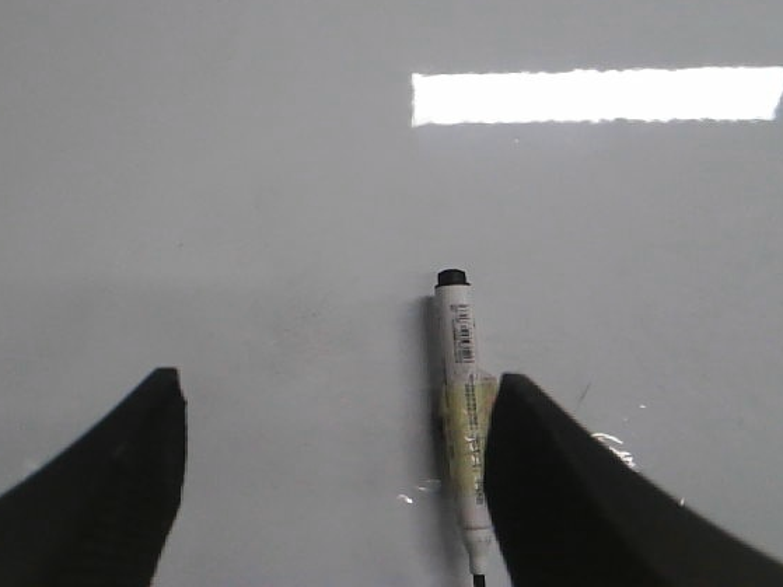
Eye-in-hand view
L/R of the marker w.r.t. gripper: Right
